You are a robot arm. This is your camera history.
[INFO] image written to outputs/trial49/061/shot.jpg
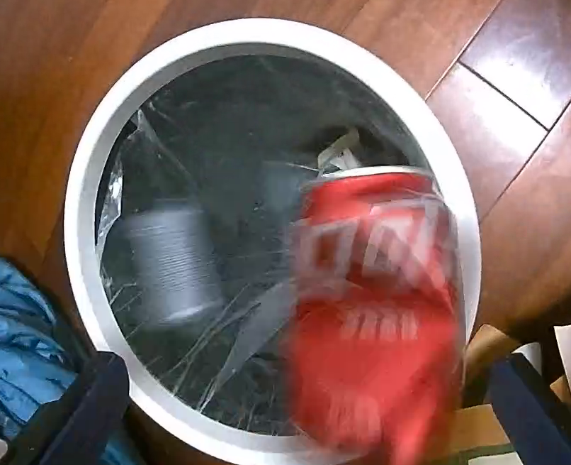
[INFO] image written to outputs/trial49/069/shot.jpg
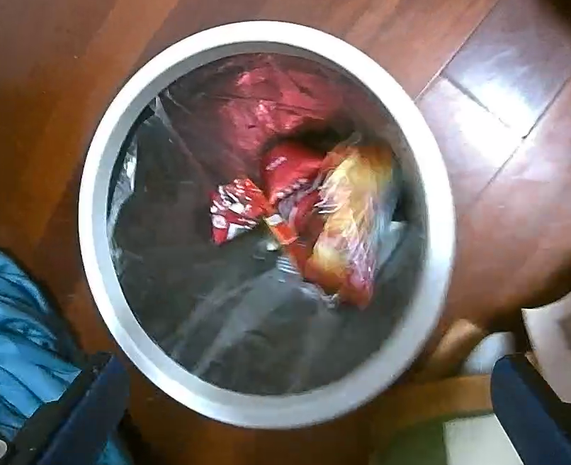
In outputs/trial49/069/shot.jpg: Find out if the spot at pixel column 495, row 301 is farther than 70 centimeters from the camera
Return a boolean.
False
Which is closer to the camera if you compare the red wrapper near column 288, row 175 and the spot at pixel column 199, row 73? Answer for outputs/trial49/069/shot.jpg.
The spot at pixel column 199, row 73.
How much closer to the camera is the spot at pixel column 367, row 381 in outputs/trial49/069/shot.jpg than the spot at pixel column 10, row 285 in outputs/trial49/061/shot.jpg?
38.0 centimeters.
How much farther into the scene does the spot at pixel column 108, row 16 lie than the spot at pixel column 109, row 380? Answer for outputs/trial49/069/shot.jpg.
50.3 centimeters.
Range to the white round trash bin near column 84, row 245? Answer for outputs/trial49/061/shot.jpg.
26.3 centimeters.
